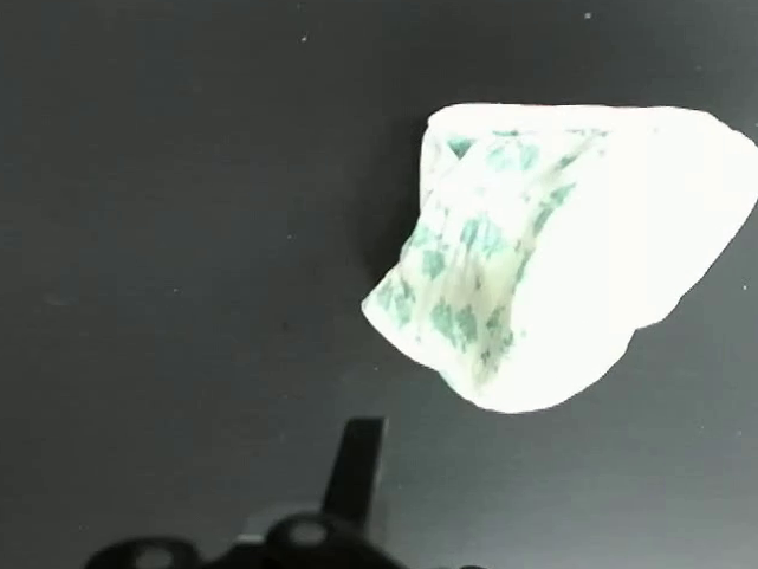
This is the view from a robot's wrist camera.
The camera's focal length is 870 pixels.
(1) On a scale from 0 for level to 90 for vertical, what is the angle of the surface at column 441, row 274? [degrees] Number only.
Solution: 51
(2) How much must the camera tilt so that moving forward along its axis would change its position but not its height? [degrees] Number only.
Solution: 59
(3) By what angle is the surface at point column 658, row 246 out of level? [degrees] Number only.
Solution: 52
